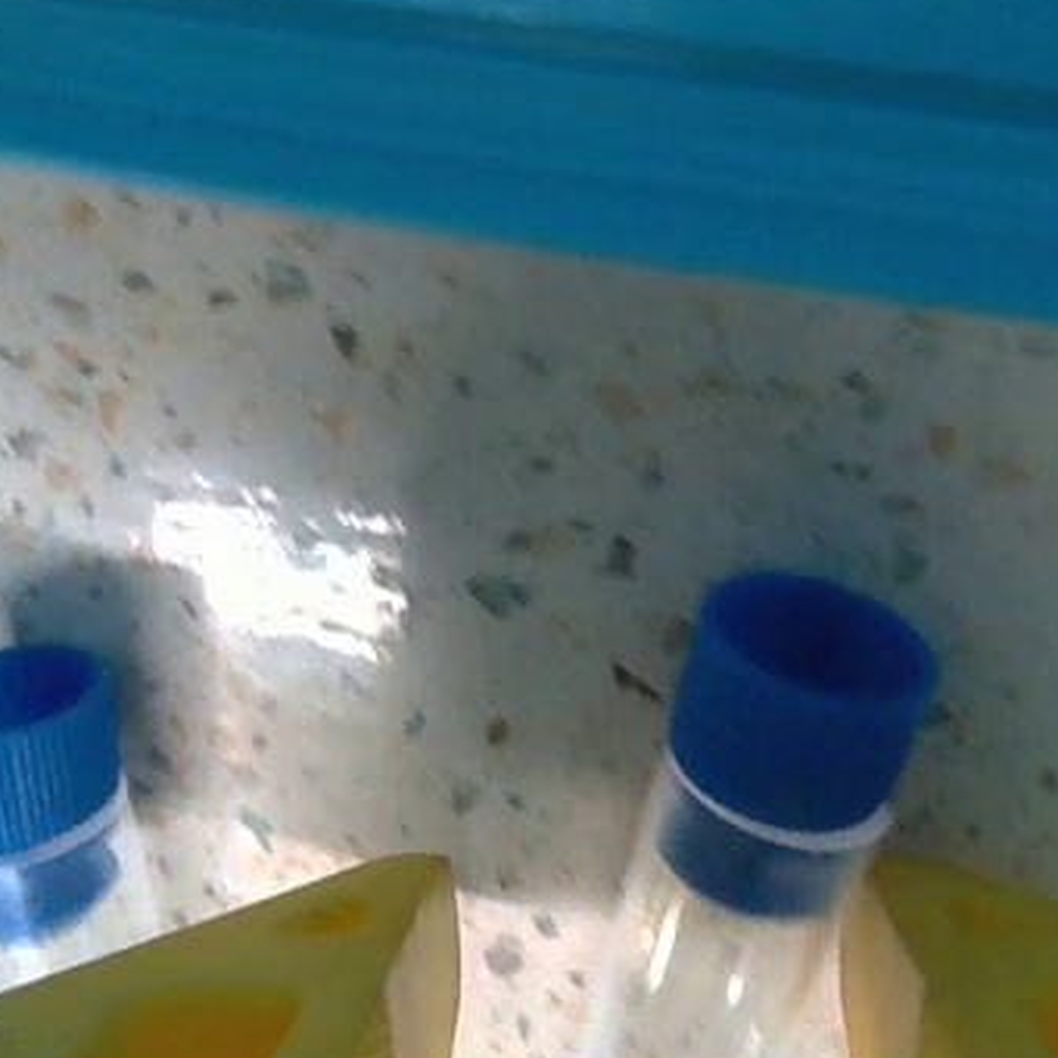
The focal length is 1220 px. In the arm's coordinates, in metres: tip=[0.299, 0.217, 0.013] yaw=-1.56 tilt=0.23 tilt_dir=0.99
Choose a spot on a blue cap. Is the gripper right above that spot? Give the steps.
Blue cap: at (807, 683)
Where the gripper would land: (648, 916)
Error right in the image: about 0.011 m
Error up in the image: about 0.025 m
Image right, in the arm's axes = (cos(yaw), sin(yaw)) = (cos(-1.56), sin(-1.56)) = (0.011, -1.000)
Image up, in the arm's axes = (-sin(yaw), cos(yaw)) = (1.000, 0.011)
Move = error right * image right + error up * image up = 0.011 * (0.011, -1.000) + 0.025 * (1.000, 0.011) = (0.025, -0.011) m
Target = tip + move = (0.299, 0.217) + (0.025, -0.011) = (0.324, 0.206) m
Length of the move = sqrt(0.025^2 + (-0.011)^2) = 0.027 m
Lined up (within 0.02 m)? 0.027 >= 0.02, so no
